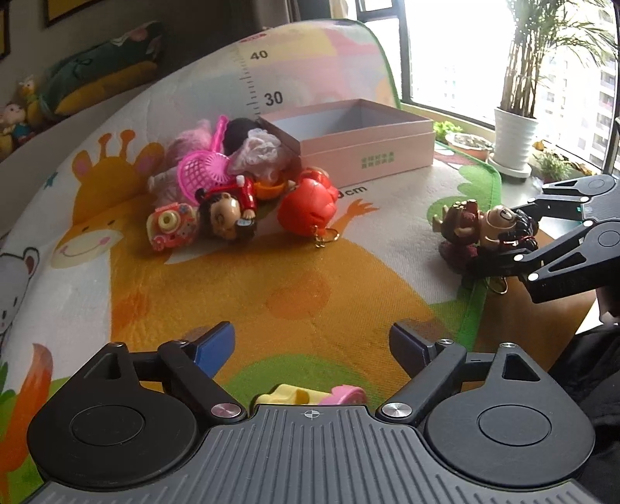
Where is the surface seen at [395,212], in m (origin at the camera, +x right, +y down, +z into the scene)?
(0.087, -0.046, 0.290)

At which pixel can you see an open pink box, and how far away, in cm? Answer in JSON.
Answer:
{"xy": [364, 149], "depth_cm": 32.1}

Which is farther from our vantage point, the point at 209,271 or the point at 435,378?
the point at 209,271

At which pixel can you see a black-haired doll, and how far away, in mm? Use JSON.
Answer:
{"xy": [484, 228], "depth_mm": 200}

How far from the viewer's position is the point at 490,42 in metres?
1.413

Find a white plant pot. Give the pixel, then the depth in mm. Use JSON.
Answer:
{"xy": [514, 139], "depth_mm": 1292}

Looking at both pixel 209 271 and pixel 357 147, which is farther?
pixel 357 147

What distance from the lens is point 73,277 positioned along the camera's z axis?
264 mm

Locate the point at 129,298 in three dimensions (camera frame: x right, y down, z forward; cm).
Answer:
(-16.9, 3.9, 23.1)

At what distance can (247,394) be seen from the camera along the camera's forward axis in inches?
6.15

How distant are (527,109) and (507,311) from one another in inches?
69.46

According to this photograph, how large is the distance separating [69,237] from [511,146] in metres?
1.967

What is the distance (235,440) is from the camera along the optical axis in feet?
0.165

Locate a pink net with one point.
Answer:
[205, 170]

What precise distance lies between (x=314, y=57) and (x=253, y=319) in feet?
1.584

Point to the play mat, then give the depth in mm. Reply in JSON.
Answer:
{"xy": [240, 294], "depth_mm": 224}

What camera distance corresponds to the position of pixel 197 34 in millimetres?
868

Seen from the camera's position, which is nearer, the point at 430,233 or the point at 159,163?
the point at 430,233

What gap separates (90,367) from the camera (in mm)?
67

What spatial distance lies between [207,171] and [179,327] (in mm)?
174

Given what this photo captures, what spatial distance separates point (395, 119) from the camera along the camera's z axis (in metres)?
0.406

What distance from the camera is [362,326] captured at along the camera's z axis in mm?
189
